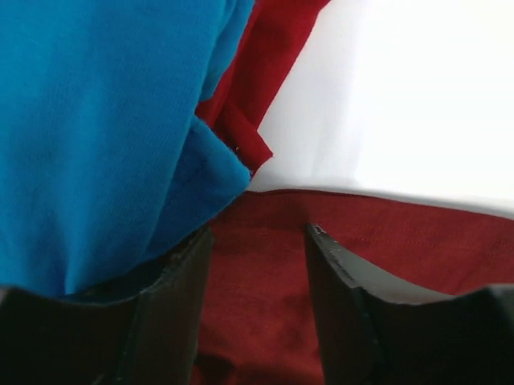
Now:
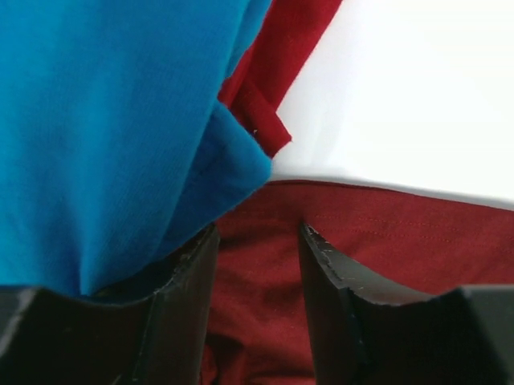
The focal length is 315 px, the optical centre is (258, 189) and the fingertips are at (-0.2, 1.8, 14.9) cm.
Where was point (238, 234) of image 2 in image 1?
[229, 244]
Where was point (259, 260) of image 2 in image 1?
[251, 271]
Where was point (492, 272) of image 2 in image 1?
[476, 275]
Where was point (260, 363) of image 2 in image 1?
[255, 382]
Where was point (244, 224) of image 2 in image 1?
[235, 233]
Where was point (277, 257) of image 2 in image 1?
[269, 267]
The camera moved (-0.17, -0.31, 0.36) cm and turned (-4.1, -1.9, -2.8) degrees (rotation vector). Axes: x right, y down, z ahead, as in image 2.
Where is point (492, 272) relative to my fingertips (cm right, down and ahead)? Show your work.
Match in image 1: (476, 275)
Lens distortion: small
Corrected for the turn = (476, 275) rotated by (4.1, 1.9, 2.8) degrees = (484, 264)
Parallax in x = 484 - 492 = -8 px, too small to triangulate
Depth: about 16.8 cm
Right of the camera: about 12.8 cm
Down from the camera: about 4.5 cm
Offset = (right, down, depth) - fingertips = (12.8, 4.5, 16.8) - (-0.2, 1.8, 14.9) = (13.0, 2.7, 1.9) cm
Between the fingers? no
